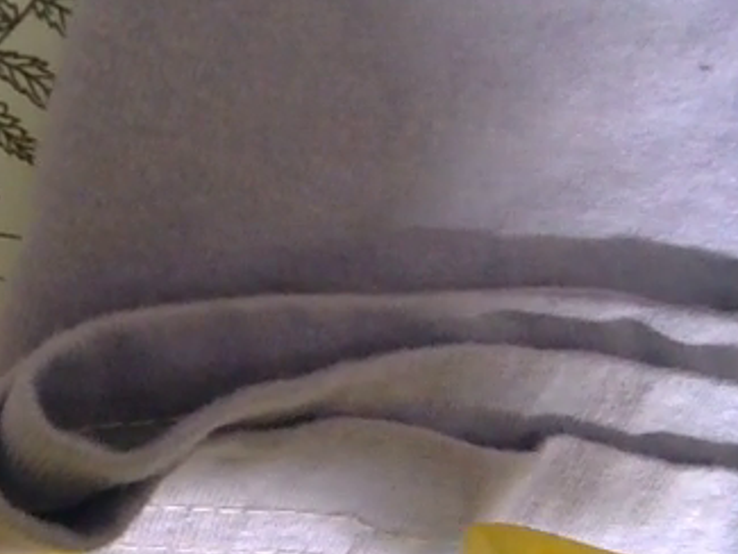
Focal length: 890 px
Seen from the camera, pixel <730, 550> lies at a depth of 12.4 cm.
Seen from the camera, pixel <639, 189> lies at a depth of 9.9 cm.
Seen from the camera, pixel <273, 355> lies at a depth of 8.8 cm.
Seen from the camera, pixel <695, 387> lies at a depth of 11.0 cm.
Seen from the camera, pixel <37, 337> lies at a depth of 7.9 cm.
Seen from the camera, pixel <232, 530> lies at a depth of 9.5 cm.
